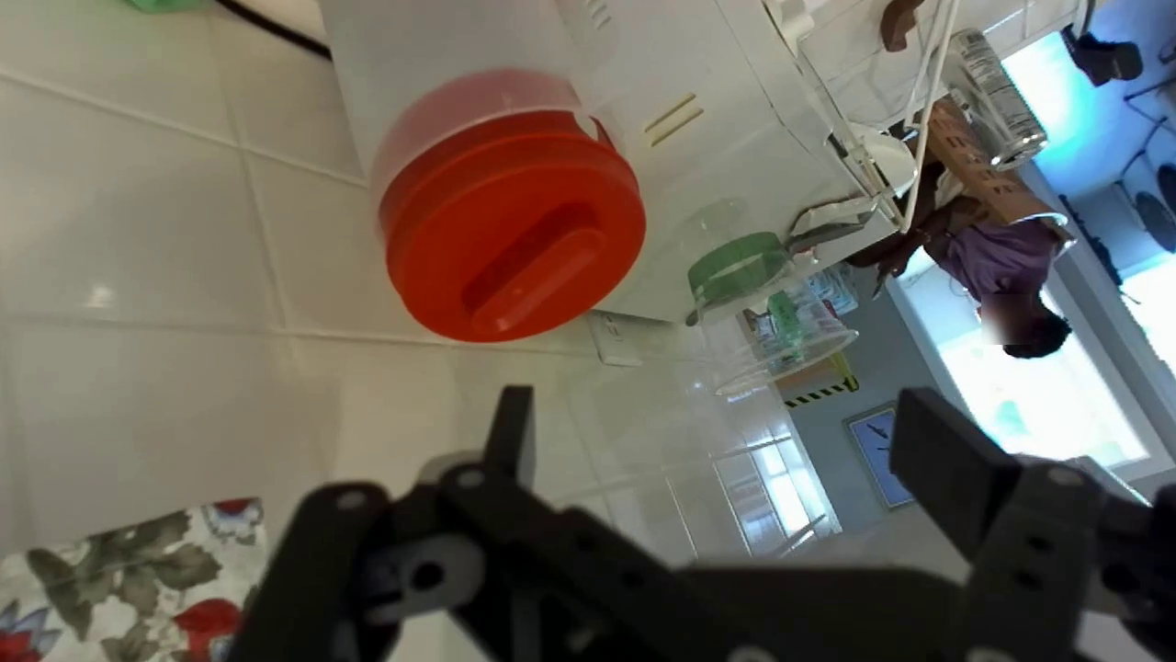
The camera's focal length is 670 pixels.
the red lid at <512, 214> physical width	108 mm
